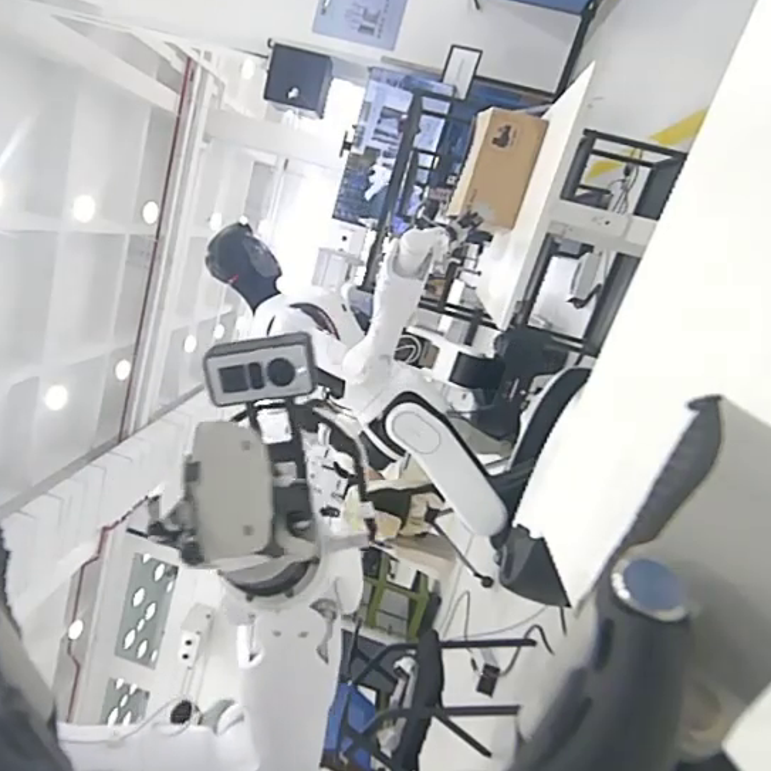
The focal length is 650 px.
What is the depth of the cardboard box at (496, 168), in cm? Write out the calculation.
Real size ≈ 28.1 cm
Edges: (481, 217), (515, 110)
Size in the image = √((515 − 481)² + (217 − 110)²) = 112 px
Distance = focal length × real size ÷ size in the image = 650 × 28.1 ÷ 112 = 163.1 cm
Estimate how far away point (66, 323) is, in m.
5.714
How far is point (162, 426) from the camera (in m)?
6.551
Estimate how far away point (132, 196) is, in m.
5.714
